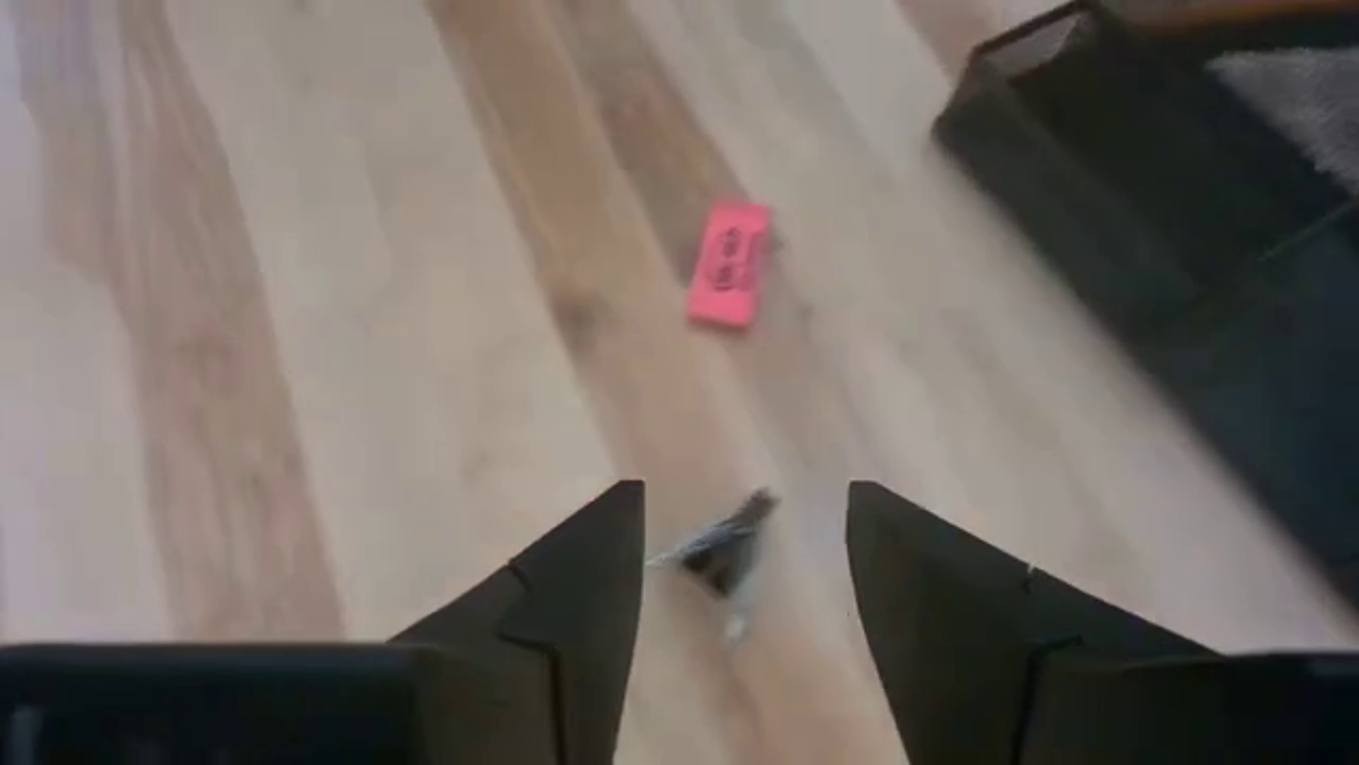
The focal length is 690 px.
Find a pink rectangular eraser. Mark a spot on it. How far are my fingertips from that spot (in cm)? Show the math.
Where the fingertips would meet: at (748, 503), depth ≈ 10.9 cm
Pink rectangular eraser: at (725, 290), depth ≈ 22.5 cm
Forward = object depth - fingertip depth = 22.5 - 10.9 = 11.6 cm
Right of the fingertips ≈ 0.4 cm
Down from the fingertips ≈ -5.0 cm
Straight-line distance = sqrt(forward^2 + right^2 + down^2) = sqrt(11.6^2 + 0.4^2 + (-5.0)^2) = 12.6 cm
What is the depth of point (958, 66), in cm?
26.7
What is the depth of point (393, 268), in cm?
23.5
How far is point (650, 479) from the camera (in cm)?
21.0
